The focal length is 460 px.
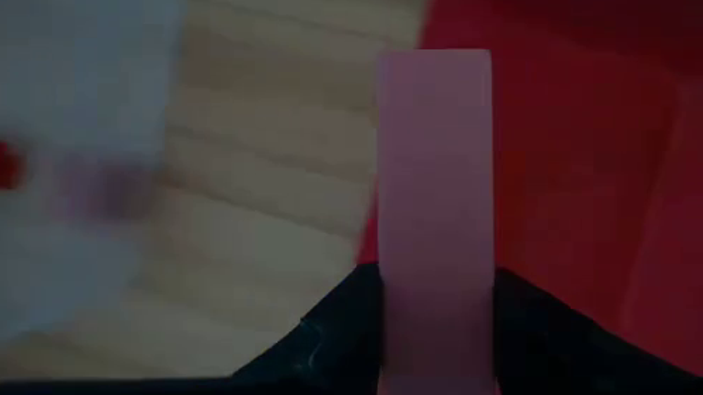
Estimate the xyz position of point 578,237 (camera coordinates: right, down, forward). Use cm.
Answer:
(10.4, 1.8, 20.1)

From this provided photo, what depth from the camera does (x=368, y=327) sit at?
3.06 inches

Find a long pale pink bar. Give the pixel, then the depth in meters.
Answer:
(436, 216), 0.096 meters

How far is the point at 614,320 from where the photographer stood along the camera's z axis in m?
0.195

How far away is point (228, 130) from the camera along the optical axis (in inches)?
9.31

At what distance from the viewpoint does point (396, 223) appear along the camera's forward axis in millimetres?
98

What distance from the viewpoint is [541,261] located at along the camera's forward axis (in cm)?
20.3

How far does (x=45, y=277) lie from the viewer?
25.2 centimetres

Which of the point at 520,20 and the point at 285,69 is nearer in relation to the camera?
the point at 520,20

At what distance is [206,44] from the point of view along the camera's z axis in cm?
24.1

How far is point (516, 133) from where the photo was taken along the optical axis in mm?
208

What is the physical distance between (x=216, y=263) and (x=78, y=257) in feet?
0.245

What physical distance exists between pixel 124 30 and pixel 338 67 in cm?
11.5

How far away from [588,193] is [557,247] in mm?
28

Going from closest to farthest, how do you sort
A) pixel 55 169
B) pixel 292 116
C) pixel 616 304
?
pixel 616 304, pixel 292 116, pixel 55 169

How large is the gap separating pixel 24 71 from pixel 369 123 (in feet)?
0.615

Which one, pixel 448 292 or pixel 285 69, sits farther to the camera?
pixel 285 69

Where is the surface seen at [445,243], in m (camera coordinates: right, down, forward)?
(0.020, 0.010, 0.096)
